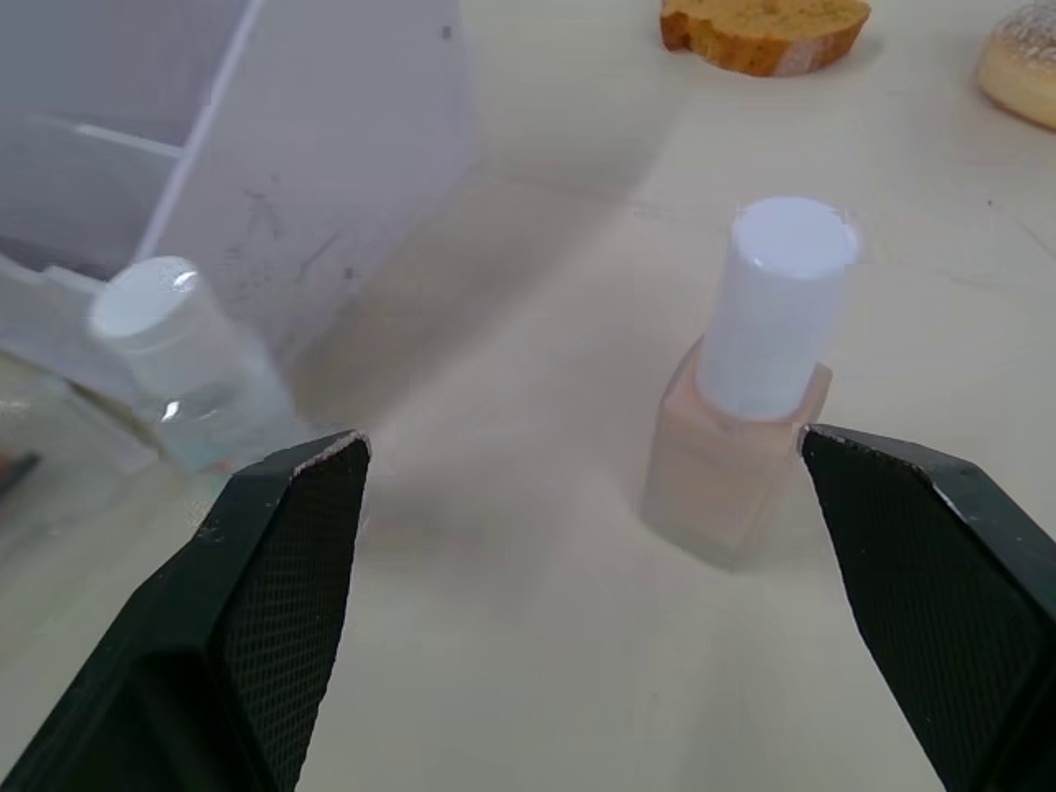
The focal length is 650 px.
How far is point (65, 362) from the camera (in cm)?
23.3
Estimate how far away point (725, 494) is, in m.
0.16
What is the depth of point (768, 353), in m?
0.13
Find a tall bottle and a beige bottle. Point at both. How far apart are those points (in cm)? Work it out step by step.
Tall bottle: pixel (218, 405), depth: about 13.5 cm
Beige bottle: pixel (749, 383), depth: about 13.4 cm
Gap across the image: about 11.1 cm
Depth gap = 13.5 - 13.4 = 0.1 cm
Straight-line distance = sqrt(gap across the image^2 + depth gap^2) = sqrt(11.1^2 + 0.1^2) = 11.1 cm
